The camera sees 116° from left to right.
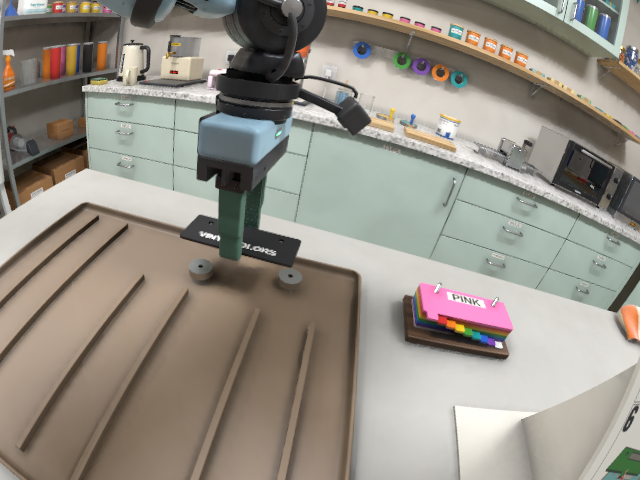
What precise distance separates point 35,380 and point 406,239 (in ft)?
4.506

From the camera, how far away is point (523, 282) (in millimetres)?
1383

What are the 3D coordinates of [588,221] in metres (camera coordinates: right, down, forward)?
(1.299, -0.090, 1.147)

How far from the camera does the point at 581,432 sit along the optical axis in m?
0.159

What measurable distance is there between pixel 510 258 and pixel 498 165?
0.447 metres

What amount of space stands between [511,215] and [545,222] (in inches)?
7.63

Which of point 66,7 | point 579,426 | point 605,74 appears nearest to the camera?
point 579,426

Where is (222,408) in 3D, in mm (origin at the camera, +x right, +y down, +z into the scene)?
(-73, 127, 208)

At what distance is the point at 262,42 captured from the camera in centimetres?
18.9

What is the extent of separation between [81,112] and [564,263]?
336.9 centimetres

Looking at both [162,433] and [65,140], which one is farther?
[65,140]

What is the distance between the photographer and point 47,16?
0.931m

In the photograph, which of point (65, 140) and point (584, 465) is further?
point (65, 140)

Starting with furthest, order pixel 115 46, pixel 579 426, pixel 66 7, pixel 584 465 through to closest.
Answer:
pixel 115 46
pixel 66 7
pixel 579 426
pixel 584 465

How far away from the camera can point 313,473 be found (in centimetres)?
18.5

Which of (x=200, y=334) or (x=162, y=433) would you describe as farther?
(x=200, y=334)

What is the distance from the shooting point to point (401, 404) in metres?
0.254

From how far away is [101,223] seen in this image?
1.210 ft

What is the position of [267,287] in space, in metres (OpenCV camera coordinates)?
(-0.058, 0.052, 0.345)

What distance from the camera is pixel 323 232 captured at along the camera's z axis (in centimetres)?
47.7

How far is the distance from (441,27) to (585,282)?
159.1 cm

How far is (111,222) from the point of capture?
0.376 meters

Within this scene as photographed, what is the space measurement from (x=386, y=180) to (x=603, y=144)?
1610 mm
